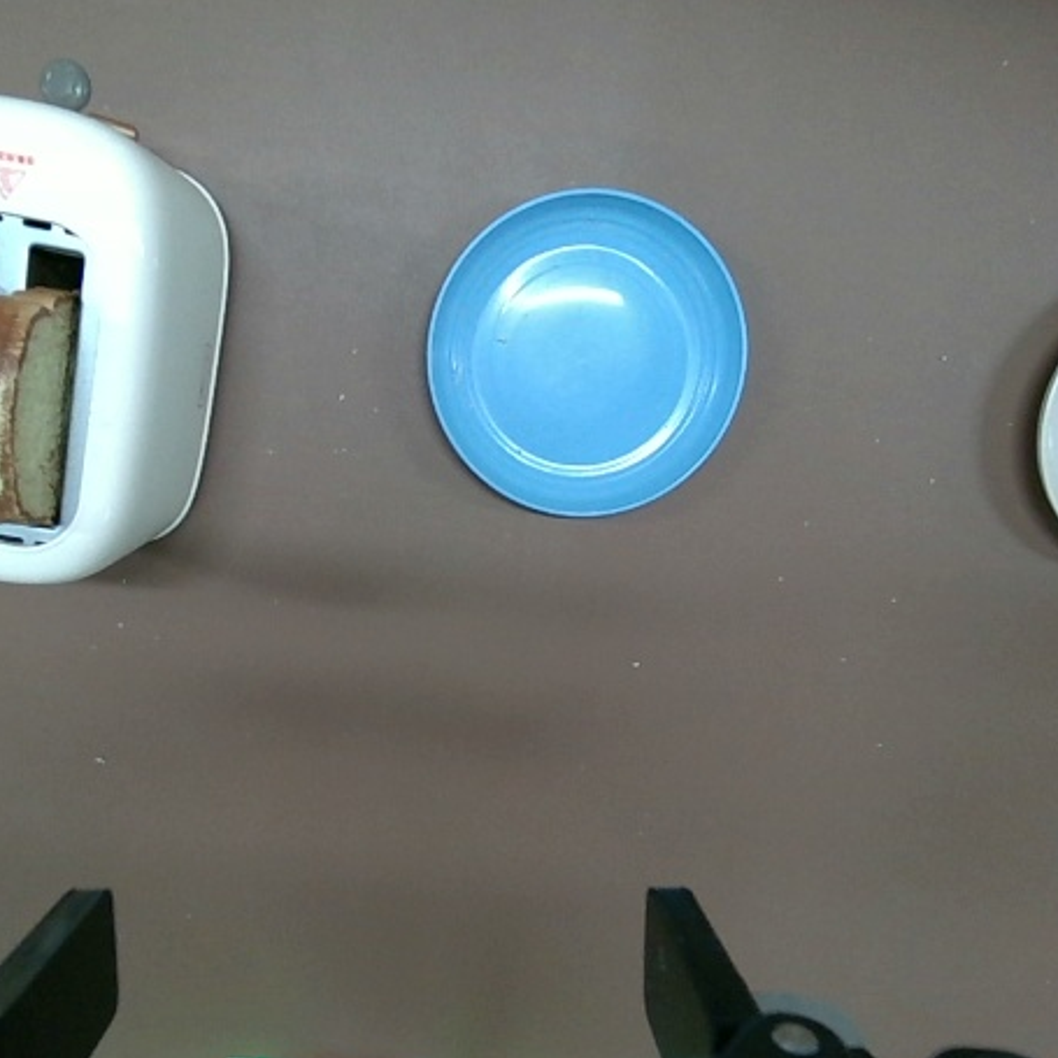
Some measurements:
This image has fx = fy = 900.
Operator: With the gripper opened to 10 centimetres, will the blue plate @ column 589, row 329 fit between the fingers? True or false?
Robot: false
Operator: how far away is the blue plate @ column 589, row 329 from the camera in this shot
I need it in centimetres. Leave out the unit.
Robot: 56.8
